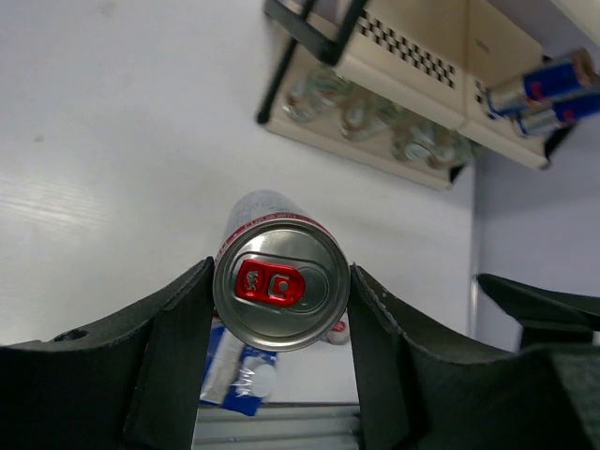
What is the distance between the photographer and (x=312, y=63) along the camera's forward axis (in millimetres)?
626

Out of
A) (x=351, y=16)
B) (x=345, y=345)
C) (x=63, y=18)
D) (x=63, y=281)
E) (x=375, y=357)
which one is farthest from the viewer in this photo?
(x=345, y=345)

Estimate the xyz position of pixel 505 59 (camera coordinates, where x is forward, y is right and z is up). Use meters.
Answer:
(0.635, 0.362, 0.294)

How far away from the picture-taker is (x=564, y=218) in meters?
0.801

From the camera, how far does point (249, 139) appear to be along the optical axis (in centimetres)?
61.6

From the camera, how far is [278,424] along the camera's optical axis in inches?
22.84

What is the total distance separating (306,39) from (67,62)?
0.321 m

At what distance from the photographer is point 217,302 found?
13.1 cm

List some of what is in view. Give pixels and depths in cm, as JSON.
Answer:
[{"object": "blue-and-silver can", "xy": [554, 82], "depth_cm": 49.5}, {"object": "shelf", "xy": [417, 58], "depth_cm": 51.3}]

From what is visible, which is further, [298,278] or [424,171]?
[424,171]

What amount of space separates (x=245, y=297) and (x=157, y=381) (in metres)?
0.050

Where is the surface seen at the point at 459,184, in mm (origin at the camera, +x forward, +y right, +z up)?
(901, 397, 106)

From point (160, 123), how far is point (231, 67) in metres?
0.163

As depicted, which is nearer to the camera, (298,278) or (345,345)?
(298,278)

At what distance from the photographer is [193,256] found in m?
0.545

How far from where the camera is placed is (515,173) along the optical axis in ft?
3.028

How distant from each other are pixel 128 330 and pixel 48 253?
0.464 metres

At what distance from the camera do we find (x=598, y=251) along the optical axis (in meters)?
0.736
